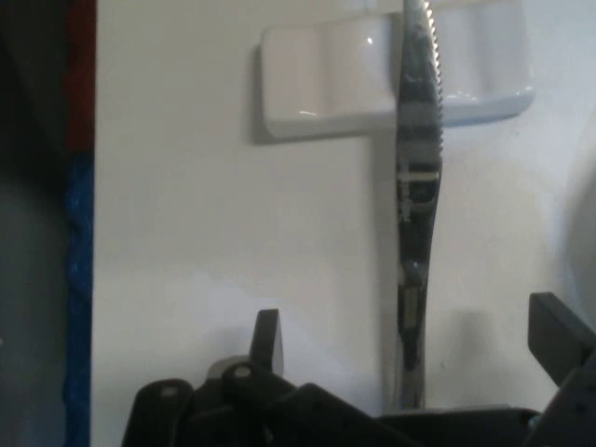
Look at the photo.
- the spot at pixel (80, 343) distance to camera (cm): 48.8
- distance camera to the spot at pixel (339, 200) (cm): 22.6
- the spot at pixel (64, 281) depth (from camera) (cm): 52.1
